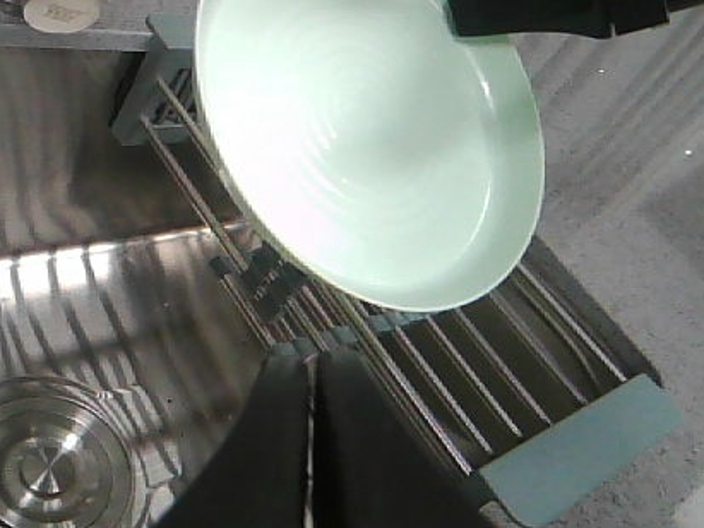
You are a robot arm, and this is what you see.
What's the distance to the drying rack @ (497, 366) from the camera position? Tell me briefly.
Maybe 58.8 centimetres.
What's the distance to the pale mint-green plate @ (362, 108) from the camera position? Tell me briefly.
Maybe 38.0 centimetres.
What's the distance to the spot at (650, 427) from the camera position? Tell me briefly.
Maybe 51.7 centimetres.
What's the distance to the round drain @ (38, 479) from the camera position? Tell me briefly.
Maybe 51.7 centimetres.
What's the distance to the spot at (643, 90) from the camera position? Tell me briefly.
Maybe 97.2 centimetres.
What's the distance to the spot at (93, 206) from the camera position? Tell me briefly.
Maybe 60.1 centimetres.
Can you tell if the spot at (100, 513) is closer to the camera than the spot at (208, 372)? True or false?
True.
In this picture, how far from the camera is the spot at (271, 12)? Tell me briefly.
Estimated at 35.1 centimetres.
